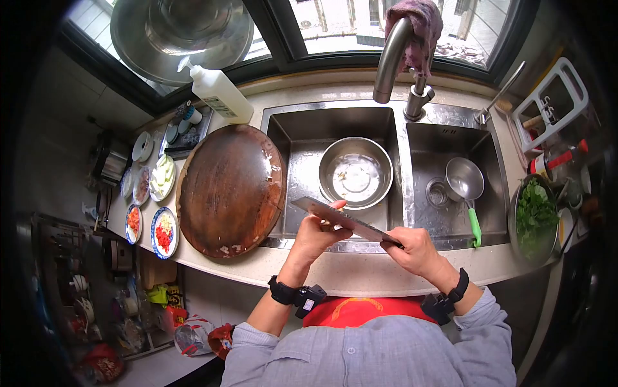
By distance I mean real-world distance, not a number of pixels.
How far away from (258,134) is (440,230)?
2.080ft

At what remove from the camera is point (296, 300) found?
0.314 m

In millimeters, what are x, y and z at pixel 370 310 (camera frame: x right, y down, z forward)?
(105, 227, 322)

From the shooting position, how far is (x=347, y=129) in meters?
0.701

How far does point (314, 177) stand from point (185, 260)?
20.96 inches

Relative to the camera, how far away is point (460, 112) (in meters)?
0.451

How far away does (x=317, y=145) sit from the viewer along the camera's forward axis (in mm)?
719

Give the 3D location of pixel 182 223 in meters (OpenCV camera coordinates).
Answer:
(-0.403, 0.094, 0.497)

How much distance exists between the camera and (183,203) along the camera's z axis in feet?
1.686

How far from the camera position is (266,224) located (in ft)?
1.424

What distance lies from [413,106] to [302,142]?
422 millimetres

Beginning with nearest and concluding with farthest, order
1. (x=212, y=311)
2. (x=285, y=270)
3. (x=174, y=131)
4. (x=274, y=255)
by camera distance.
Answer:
1. (x=285, y=270)
2. (x=274, y=255)
3. (x=174, y=131)
4. (x=212, y=311)

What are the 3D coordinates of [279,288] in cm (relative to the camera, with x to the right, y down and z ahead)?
(-6.1, 16.1, 30.3)

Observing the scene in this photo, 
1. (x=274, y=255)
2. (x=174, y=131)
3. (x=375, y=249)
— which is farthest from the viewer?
(x=174, y=131)

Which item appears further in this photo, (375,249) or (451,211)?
(451,211)

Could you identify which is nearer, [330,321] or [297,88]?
[330,321]

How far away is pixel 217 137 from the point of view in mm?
537

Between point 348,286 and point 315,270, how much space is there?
0.085m

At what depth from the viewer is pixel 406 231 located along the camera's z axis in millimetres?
298

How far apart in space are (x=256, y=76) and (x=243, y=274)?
619 millimetres

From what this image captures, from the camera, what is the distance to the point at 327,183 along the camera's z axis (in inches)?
25.18

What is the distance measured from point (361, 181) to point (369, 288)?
1.166ft

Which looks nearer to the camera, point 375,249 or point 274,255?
point 375,249
